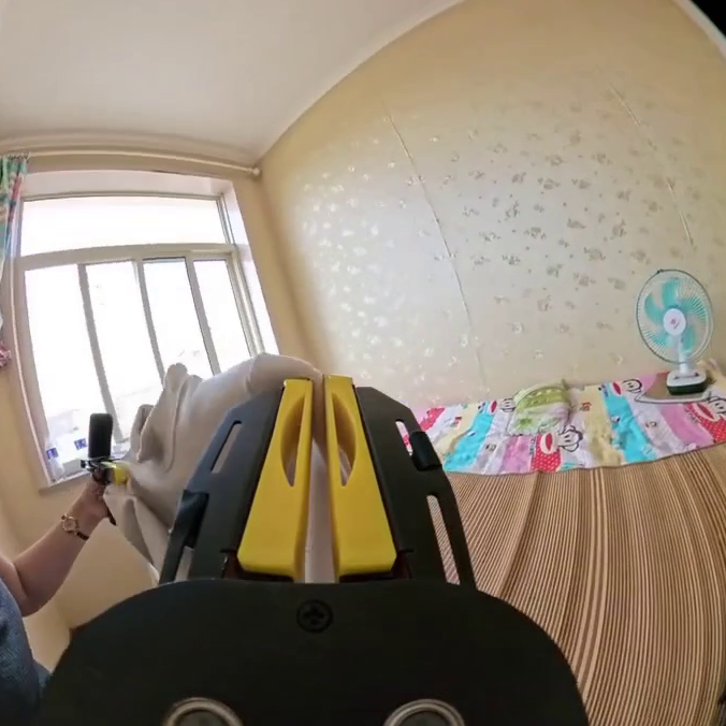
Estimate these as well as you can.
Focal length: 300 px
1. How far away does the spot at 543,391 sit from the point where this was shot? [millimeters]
It's about 1212 millimeters away.
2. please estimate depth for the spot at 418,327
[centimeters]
Depth: 169.3 centimeters.
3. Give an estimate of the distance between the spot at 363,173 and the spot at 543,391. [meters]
About 1.538 meters apart.
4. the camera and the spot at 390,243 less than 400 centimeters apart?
yep
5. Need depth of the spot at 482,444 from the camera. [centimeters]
Its depth is about 109.9 centimeters.
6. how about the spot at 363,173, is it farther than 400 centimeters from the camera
nope
